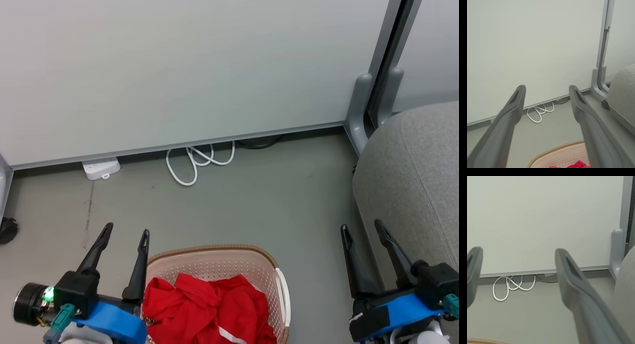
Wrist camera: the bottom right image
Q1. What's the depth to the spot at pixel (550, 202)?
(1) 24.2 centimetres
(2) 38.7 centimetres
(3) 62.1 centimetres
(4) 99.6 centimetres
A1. 3

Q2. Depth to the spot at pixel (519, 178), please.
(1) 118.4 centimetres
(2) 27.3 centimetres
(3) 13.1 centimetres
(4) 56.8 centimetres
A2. 4

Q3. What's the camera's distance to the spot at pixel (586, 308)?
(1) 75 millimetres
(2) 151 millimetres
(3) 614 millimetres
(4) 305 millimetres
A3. 1

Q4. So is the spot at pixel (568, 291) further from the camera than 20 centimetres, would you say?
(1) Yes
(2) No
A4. 2

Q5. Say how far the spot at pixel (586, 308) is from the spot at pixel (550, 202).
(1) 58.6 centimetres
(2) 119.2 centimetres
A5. 1

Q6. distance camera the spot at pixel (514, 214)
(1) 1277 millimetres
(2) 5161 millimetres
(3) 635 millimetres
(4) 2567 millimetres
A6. 3

